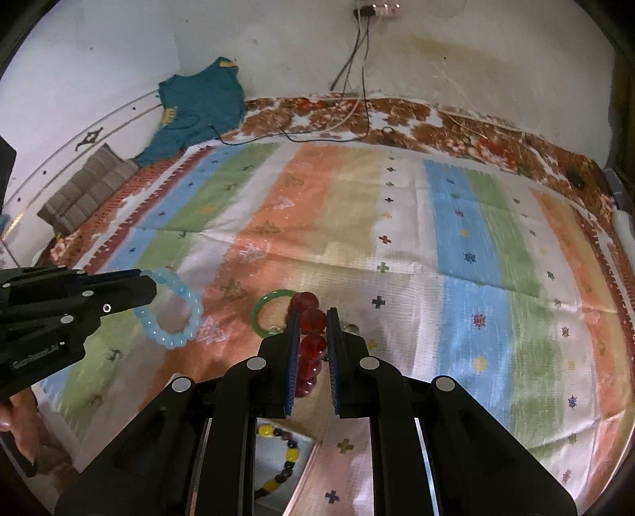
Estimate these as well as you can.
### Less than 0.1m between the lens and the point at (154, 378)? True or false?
false

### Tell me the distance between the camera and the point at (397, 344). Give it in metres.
~0.253m

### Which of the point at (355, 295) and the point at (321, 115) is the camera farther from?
the point at (321, 115)

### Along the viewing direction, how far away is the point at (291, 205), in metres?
~0.437m

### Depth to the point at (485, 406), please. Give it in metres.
~0.187m

